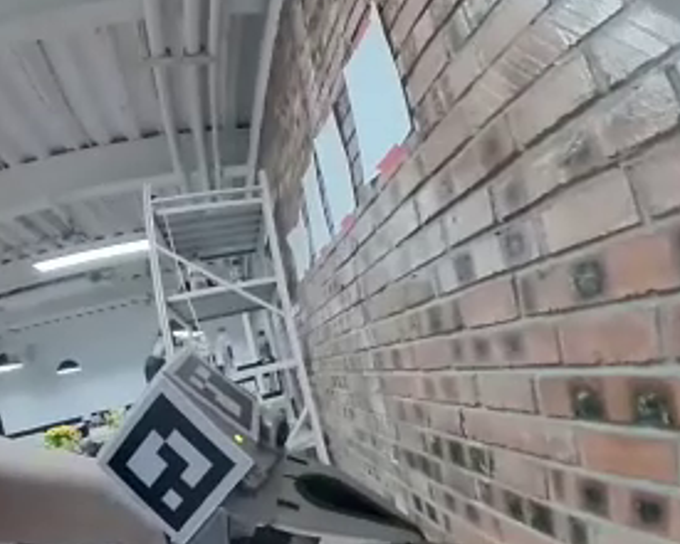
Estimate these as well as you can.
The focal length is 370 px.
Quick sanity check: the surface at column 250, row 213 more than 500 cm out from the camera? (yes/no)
no
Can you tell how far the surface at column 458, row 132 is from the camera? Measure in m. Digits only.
0.486
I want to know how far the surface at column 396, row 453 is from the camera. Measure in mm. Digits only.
857
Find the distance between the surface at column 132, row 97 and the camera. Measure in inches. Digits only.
98.0
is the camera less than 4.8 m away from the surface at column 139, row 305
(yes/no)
yes
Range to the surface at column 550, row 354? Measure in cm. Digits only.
36.2
